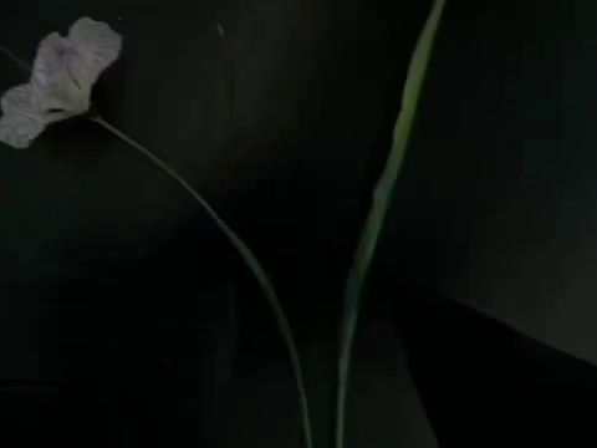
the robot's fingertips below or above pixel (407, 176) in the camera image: Below.
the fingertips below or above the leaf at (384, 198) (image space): Below.
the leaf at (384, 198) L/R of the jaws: Right.
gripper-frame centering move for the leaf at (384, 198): Right 1.7cm, up 2.5cm.
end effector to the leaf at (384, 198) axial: 0.8cm.
